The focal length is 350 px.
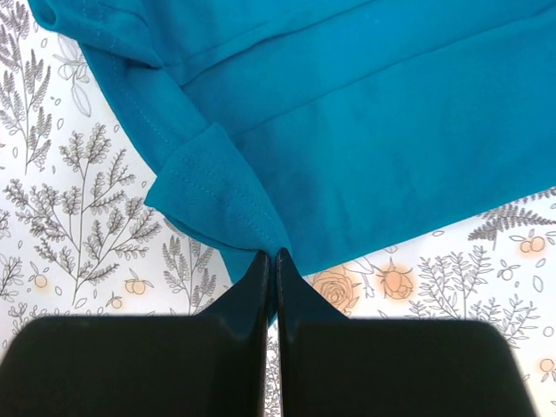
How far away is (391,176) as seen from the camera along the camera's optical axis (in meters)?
0.20

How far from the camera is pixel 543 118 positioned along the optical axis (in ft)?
0.61

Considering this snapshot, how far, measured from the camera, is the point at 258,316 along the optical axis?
7.9 cm

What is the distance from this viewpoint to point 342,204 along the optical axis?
0.20 m

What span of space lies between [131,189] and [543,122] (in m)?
0.24

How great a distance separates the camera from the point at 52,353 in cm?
3.2

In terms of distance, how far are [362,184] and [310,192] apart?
3.0 centimetres

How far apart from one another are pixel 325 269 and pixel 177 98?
0.424 ft

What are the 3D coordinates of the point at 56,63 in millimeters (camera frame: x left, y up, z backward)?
(134, 88, -209)

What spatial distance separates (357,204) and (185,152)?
0.11 metres

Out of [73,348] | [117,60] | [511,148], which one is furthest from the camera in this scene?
[511,148]

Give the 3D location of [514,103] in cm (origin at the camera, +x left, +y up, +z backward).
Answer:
(-12.7, 5.7, -18.7)

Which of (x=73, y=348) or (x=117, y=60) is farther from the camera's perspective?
(x=117, y=60)

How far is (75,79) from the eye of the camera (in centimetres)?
21.0

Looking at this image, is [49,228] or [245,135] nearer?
[245,135]

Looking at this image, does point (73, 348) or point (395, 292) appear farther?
point (395, 292)

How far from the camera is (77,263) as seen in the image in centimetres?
22.9

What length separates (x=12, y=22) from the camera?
0.682 ft

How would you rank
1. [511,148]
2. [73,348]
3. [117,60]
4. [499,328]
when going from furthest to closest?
[499,328], [511,148], [117,60], [73,348]

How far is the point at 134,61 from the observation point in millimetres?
154

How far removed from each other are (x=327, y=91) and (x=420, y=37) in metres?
0.06

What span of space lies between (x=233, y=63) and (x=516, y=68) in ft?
0.50

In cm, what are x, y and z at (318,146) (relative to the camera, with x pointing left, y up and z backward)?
(-2.3, 3.6, -20.1)
